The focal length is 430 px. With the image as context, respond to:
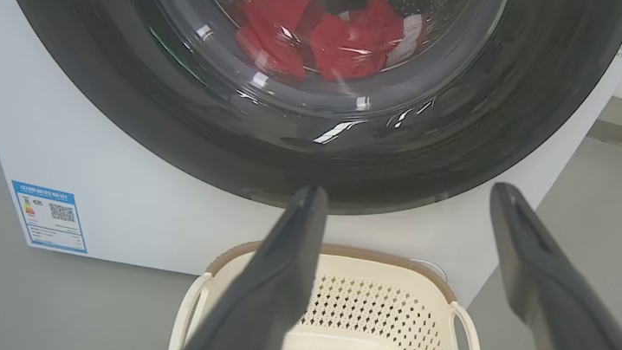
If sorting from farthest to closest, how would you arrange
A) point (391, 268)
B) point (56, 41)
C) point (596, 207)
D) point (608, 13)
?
point (596, 207), point (391, 268), point (56, 41), point (608, 13)

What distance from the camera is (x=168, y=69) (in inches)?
14.81

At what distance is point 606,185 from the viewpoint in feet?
3.084

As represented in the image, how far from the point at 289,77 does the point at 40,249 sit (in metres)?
0.425

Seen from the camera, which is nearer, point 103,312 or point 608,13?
point 608,13

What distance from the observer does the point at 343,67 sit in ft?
1.445

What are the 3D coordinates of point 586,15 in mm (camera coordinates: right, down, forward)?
(202, -118, 266)

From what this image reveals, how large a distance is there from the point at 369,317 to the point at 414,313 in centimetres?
6.2

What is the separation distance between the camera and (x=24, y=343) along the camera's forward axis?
0.538m

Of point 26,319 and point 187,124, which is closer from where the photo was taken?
point 187,124

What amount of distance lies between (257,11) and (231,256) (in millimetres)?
258

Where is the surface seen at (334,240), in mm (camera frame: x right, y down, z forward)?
(30, 78, 518)

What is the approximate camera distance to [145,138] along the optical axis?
0.409m

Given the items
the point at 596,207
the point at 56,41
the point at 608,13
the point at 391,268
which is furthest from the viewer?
the point at 596,207

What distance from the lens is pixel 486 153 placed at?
35.0 centimetres

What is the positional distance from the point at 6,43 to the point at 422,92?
36.9 centimetres

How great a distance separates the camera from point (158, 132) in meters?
0.402

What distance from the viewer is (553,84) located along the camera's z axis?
0.302 metres

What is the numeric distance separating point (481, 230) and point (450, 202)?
62mm

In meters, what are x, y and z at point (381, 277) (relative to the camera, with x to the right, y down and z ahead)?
(0.087, 0.126, 0.524)

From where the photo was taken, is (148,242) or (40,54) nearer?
(40,54)

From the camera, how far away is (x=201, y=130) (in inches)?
15.53

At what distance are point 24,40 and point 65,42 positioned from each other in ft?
0.224
